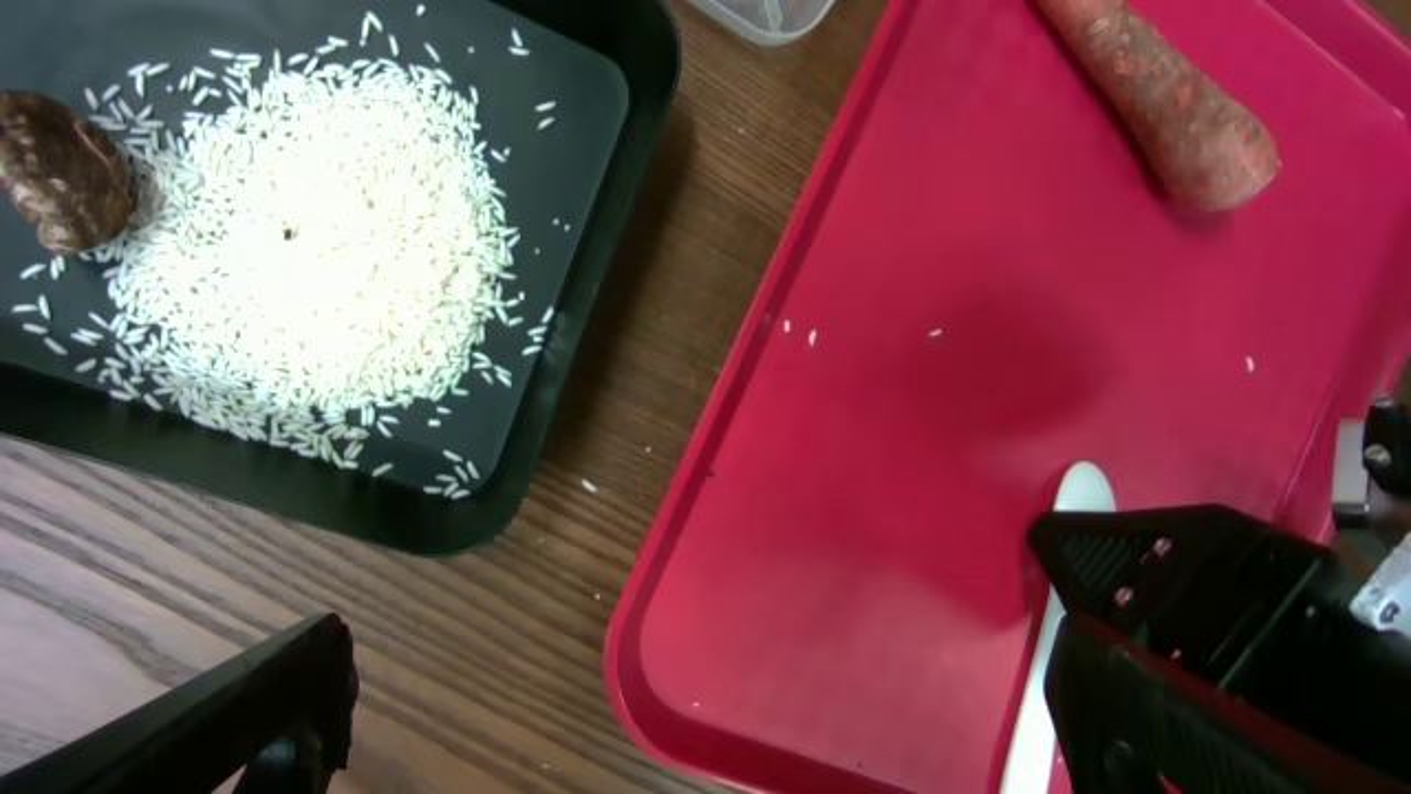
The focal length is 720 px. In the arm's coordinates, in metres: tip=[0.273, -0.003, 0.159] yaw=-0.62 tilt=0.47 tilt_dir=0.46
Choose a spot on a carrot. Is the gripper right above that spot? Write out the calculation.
Carrot: at (1202, 140)
Where the gripper would land: (592, 470)
Error right in the image ≈ 0.238 m
Error up in the image ≈ 0.130 m
Image right, in the arm's axes = (cos(yaw), sin(yaw)) = (cos(-0.62), sin(-0.62)) = (0.814, -0.581)
Image up, in the arm's axes = (-sin(yaw), cos(yaw)) = (0.581, 0.814)
Move = error right × image right + error up × image up = 0.238 × (0.814, -0.581) + 0.130 × (0.581, 0.814) = (0.269, -0.032) m
New position = tip + move = (0.273, -0.003) + (0.269, -0.032) = (0.542, -0.035) m
Length of the move = √(0.269² + (-0.032)²) = 0.271 m
Lined up (within 0.02 m)? 0.271 ≥ 0.02, so no
